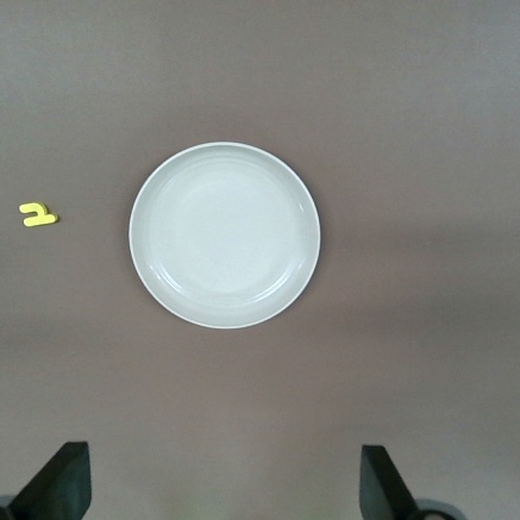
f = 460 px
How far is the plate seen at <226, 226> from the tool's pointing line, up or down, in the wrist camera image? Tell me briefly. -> Move 3.4 inches up.
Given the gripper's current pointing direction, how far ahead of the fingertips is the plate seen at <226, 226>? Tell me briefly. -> 13.5 inches or so.
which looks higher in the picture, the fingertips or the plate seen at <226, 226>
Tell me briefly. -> In the picture, the plate seen at <226, 226> appears higher than the fingertips.
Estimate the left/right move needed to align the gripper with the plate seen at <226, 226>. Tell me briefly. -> Close to 0.9 inches to the left.
